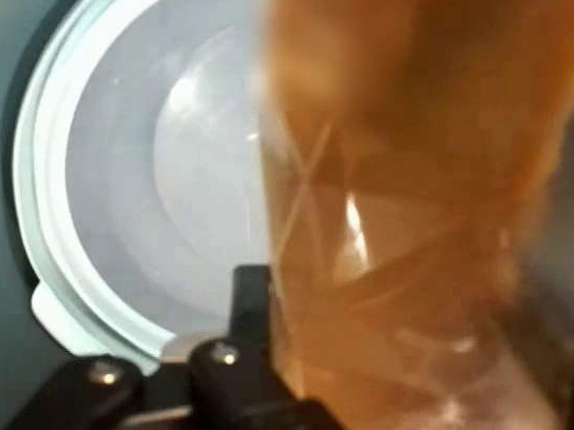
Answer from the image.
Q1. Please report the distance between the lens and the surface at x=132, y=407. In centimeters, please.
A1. 11.2 cm

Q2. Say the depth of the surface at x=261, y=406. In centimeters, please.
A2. 10.5 cm

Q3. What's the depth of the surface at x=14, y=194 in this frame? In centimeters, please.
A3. 31.0 cm

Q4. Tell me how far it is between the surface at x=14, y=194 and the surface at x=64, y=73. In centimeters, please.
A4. 5.5 cm

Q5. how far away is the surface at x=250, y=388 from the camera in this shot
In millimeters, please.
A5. 114 mm

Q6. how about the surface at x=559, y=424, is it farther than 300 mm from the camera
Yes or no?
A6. no

